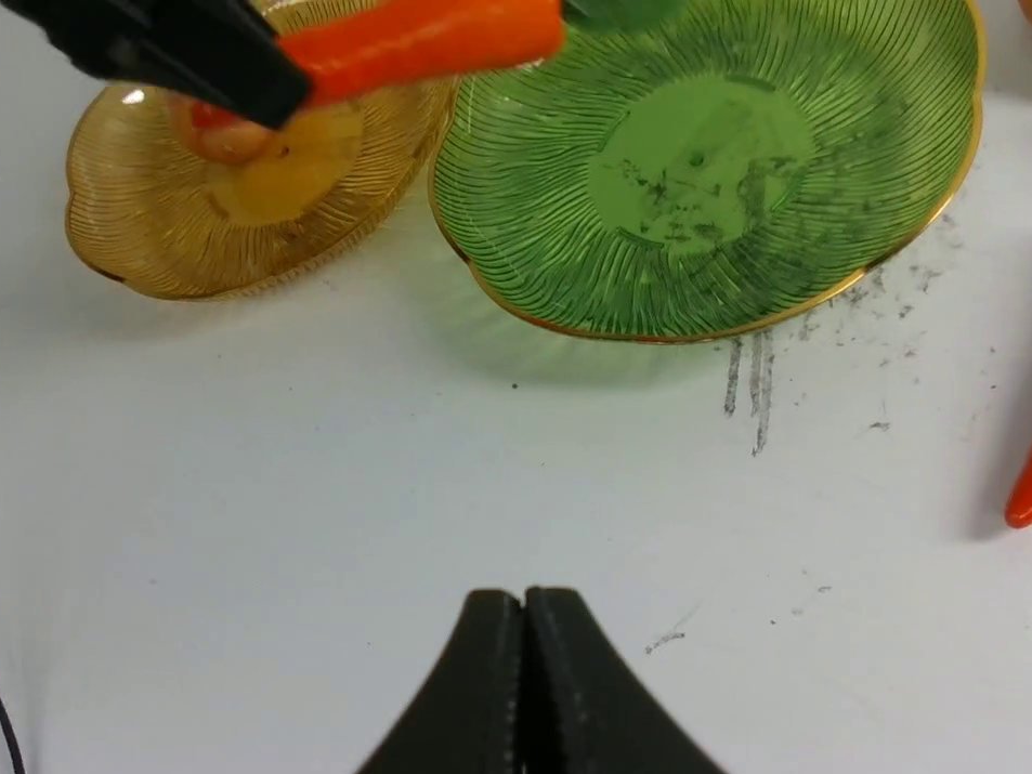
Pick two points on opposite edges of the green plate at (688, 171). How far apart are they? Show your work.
Actual span ≈ 24.2 cm
Edge pixels: (432, 171), (966, 171)
Apparent span = 966 − 432 = 534 px
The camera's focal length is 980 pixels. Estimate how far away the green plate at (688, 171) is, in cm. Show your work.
Distance = focal length × actual span ÷ apparent span = 980 × 24.2 ÷ 534 = 44.4 cm
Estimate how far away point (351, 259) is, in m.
0.56
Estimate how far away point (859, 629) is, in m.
0.37
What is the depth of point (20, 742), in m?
0.50
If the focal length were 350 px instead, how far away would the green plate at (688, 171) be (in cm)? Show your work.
Distance = focal length × actual span ÷ apparent span = 350 × 24.2 ÷ 534 = 15.9 cm
